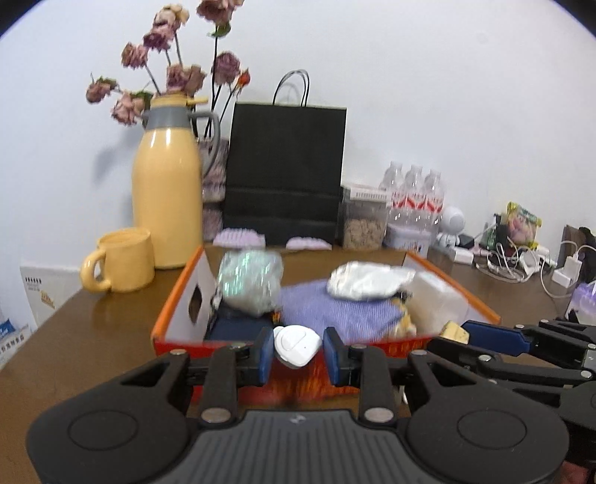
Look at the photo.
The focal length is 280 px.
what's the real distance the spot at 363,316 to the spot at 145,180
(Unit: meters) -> 0.406 meters
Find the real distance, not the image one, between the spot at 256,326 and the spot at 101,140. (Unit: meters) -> 0.774 meters
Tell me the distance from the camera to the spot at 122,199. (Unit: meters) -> 0.675 meters
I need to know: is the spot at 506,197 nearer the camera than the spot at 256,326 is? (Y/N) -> N
